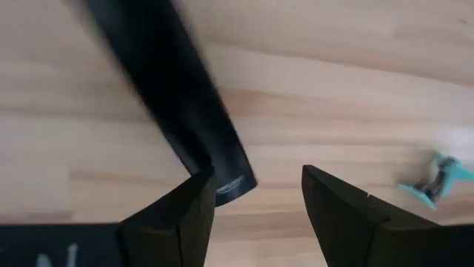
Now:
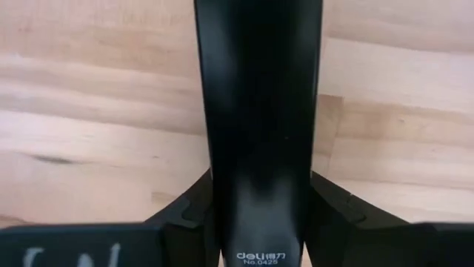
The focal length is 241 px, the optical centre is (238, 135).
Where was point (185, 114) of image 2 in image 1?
[84, 85]
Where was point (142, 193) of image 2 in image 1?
[53, 154]
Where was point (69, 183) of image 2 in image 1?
out of view
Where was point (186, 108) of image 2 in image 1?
[84, 81]
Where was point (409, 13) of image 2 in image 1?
[244, 13]
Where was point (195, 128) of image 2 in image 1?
[95, 97]
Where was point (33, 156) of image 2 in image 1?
out of view
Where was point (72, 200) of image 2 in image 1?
out of view
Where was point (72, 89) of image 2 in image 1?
out of view
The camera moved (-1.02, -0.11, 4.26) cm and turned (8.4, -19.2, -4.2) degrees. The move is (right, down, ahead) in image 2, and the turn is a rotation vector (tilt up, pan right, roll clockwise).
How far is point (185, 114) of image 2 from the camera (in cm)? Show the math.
Same point in image 1: (84, 85)
Lens distortion: small
With the camera's turn undone = (84, 85) rotated by (-8.4, 19.2, 4.2) degrees = (185, 119)
Shift in y = 119 - 114 = 5 px, too small to triangulate
Estimated depth ≈ 9.8 cm
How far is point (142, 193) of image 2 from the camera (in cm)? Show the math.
Same point in image 1: (53, 154)
Lens distortion: small
With the camera's turn undone = (53, 154) rotated by (-8.4, 19.2, 4.2) degrees = (154, 175)
Shift in y = 175 - 193 = -18 px
Pixels from centre = 175 - 135 = 40 px
Depth = (focal length * move down - pixels from centre * move ahead) / shift = (241 * (-0.11) - 40 * 4.26) / (-18) = (-26.51 - 170.4) / (-18) = -196.91 / (-18) = 10.9 cm
